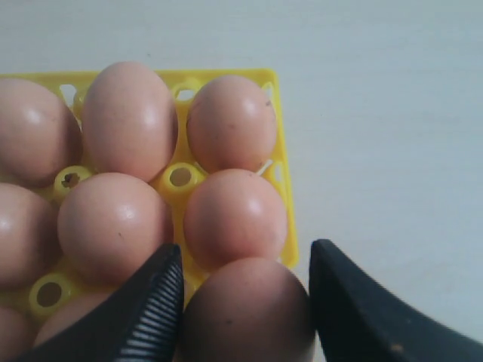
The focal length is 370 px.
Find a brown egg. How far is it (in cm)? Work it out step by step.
Location: (130, 121)
Opposite edges: (83, 109), (177, 129)
Span in the image = √((177 − 83)² + (129 − 109)²) = 96 px
Actual span ≈ 4.0 cm
Depth = focal length × actual span ÷ span in the image = 370 × 4.0 ÷ 96 = 15.4 cm
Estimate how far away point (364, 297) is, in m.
0.08
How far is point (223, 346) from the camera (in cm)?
6.5
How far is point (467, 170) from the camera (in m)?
0.23
